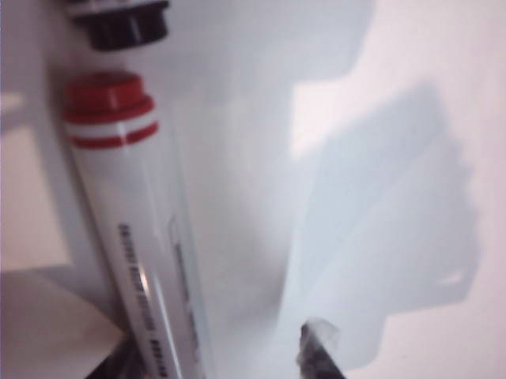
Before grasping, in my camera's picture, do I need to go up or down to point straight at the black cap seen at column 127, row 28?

up

